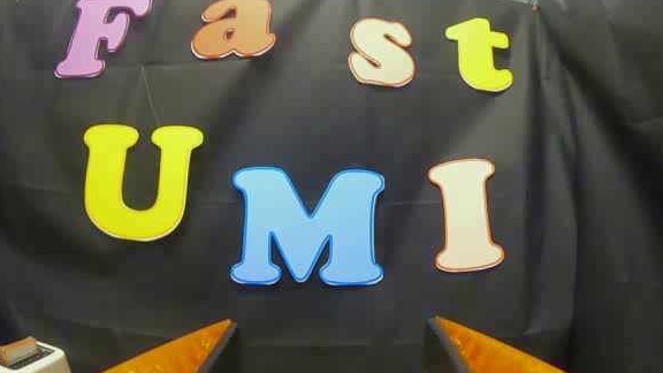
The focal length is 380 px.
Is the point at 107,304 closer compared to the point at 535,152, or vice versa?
the point at 107,304

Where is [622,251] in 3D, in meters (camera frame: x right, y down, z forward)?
(0.650, 0.173, 0.652)

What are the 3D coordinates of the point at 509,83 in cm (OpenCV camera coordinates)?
(49.5, -32.8, 93.5)

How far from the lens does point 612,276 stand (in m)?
0.67

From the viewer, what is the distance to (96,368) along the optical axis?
2.342ft

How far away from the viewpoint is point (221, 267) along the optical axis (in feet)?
2.62

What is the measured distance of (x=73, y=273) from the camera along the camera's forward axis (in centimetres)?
76.7

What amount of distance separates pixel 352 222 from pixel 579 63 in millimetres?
787

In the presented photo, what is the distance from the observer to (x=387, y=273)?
2.683 feet

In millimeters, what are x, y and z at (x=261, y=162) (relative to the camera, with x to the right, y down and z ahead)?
(-159, -61, 847)

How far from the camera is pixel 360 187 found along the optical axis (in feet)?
2.79

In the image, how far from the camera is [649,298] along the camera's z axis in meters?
0.54

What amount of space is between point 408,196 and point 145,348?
755mm

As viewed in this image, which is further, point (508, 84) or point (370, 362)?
point (508, 84)

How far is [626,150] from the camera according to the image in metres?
0.67

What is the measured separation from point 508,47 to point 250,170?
0.84 m

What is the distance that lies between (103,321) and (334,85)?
35.01 inches

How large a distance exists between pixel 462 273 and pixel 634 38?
775mm

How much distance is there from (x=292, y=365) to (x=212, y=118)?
0.69 meters

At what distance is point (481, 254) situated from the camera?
82.6 cm

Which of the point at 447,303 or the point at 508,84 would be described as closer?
the point at 447,303
